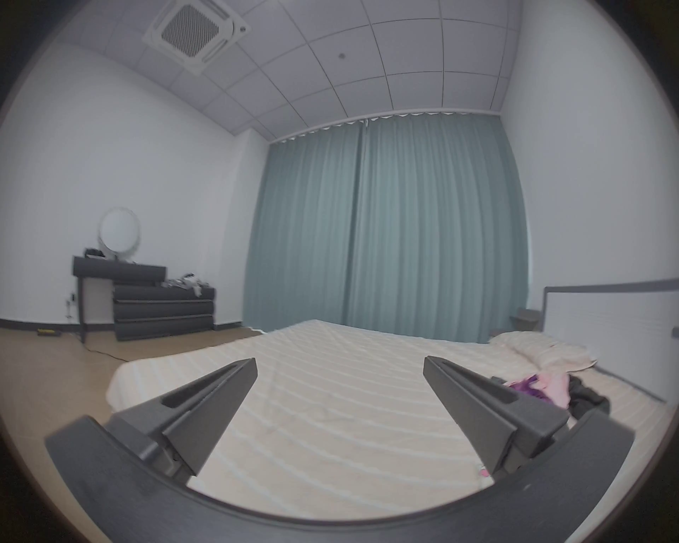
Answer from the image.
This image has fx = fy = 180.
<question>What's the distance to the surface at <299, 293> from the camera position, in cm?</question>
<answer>I'd say 202.2 cm.</answer>
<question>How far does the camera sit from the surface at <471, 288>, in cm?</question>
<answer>Somewhere near 140.8 cm.</answer>
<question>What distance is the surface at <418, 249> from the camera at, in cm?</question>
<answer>Around 161.5 cm.</answer>
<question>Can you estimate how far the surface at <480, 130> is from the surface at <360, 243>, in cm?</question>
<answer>196.2 cm</answer>
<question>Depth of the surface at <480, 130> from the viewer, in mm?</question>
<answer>I'd say 1421 mm.</answer>
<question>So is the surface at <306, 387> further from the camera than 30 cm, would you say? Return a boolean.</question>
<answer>true</answer>
